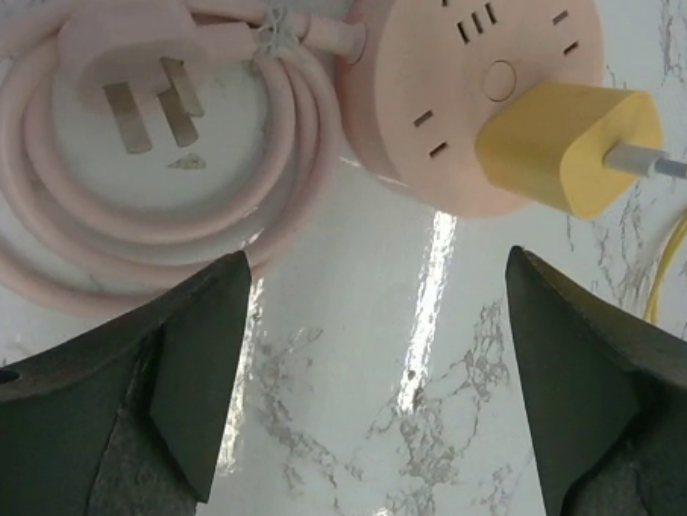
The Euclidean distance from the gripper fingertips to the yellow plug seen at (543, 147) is 7 cm.
